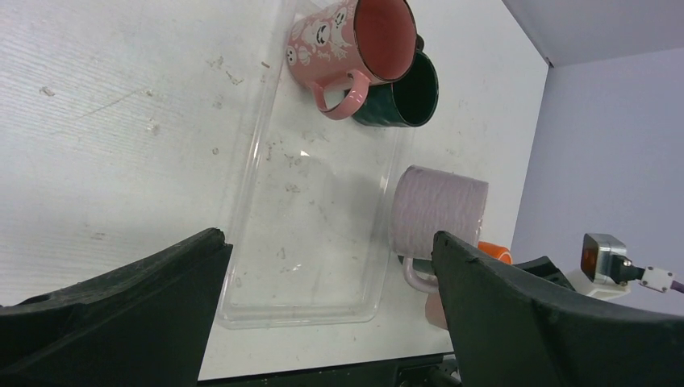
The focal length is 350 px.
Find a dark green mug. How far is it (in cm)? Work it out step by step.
Pixel: (405, 98)
Edge pixels: (371, 126), (437, 75)
Apparent size = √((437 - 371)² + (126 - 75)²) = 83 px
Real size ≈ 10.2 cm
Depth = focal length × real size / apparent size = 350 × 10.2 / 83 = 43.0 cm
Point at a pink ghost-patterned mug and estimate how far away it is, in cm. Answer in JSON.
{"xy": [350, 50], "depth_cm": 31.2}
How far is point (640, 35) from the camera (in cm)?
72.8
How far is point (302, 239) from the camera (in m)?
0.435
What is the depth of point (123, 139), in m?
0.301
